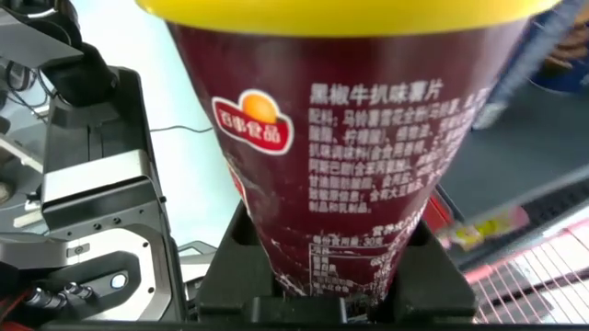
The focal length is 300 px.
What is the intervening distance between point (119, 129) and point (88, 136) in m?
0.042

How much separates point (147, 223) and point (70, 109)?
0.793 feet

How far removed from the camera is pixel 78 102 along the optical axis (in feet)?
1.561

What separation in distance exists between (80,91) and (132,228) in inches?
9.49

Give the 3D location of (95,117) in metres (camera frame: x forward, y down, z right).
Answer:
(0.472, -0.076, -0.313)

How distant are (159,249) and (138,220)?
61 millimetres

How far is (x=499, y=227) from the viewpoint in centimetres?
50.0

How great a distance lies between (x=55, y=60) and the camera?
1.366 ft

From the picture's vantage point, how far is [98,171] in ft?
1.358

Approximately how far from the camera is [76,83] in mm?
453

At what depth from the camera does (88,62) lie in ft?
1.478

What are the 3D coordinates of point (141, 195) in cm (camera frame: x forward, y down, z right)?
(42.3, 4.3, -21.5)

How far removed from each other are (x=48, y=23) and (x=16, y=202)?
1.413 m

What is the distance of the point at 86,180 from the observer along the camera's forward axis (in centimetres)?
40.3

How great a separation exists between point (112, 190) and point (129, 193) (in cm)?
2.0

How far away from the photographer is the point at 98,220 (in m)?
0.403

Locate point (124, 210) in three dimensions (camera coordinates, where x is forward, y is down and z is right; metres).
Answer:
(0.417, 0.062, -0.235)

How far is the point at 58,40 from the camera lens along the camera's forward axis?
39.4cm
